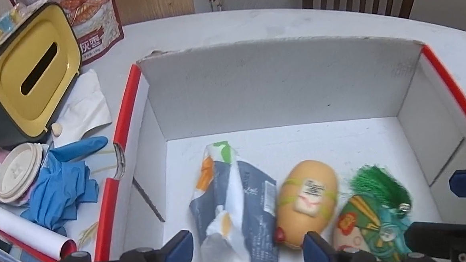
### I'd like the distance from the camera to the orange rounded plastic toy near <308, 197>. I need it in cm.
21.7

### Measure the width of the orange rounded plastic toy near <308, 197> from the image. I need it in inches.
1.7

